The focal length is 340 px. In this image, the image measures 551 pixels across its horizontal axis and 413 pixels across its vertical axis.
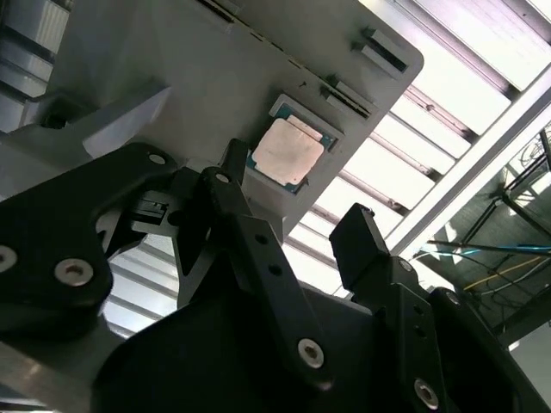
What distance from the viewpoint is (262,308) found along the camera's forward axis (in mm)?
71

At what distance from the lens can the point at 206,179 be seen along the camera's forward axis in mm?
114

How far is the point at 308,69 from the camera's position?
0.23 metres

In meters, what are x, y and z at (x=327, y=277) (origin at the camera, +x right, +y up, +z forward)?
(0.052, -0.072, 0.336)

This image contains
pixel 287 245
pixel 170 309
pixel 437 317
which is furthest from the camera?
pixel 170 309

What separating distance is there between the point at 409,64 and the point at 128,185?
0.636 ft

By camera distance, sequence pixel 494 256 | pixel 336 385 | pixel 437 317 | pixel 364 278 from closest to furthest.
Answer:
pixel 336 385 → pixel 437 317 → pixel 364 278 → pixel 494 256

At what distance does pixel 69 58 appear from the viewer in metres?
0.23

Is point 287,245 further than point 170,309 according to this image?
No

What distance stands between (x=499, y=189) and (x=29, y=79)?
1.38 metres

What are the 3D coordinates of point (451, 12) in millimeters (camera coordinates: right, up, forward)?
(119, 129, 227)

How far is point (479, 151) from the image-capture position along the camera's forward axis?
0.892ft

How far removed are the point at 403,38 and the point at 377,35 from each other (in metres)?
0.03

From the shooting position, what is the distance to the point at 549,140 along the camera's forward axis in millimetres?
1096

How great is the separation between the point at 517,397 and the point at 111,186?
115 millimetres

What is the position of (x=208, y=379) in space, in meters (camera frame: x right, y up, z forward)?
(-0.012, -0.031, 0.061)

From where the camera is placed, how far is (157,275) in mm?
336

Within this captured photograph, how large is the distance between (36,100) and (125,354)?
0.22 metres

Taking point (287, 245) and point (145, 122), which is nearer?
point (145, 122)

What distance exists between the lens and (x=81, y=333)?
6.1 centimetres

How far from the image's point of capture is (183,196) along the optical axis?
0.370 feet

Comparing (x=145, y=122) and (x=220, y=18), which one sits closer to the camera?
(x=220, y=18)

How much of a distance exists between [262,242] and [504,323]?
1.48 meters
